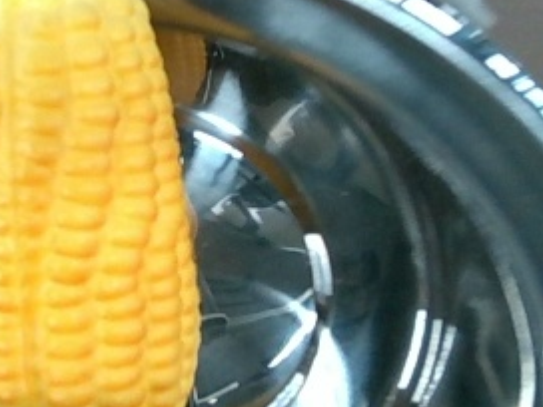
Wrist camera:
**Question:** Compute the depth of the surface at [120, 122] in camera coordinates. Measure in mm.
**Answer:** Approximately 126mm.

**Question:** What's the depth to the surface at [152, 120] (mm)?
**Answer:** Approximately 130mm.

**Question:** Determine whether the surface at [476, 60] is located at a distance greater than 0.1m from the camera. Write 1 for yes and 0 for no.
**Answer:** 1

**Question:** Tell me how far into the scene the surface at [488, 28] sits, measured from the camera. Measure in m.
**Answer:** Approximately 0.275m.

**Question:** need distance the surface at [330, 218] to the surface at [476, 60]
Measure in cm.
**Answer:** Approximately 9.2cm.

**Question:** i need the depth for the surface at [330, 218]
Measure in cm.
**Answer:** Approximately 22.9cm.

